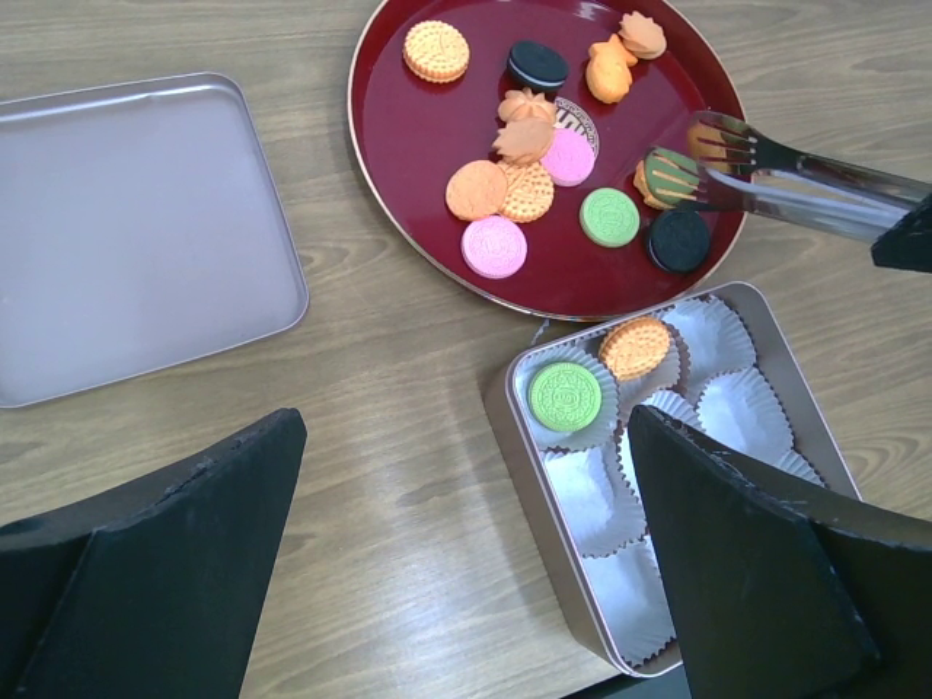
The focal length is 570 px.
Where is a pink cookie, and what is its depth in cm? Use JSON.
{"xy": [492, 241], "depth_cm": 38.0}
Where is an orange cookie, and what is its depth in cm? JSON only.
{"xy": [476, 188], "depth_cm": 38.1}
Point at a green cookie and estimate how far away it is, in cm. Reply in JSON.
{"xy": [564, 396], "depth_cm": 35.6}
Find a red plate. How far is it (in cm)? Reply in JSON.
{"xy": [418, 130], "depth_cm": 39.7}
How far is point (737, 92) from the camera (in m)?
0.44
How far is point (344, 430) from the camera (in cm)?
34.1
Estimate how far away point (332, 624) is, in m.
0.32
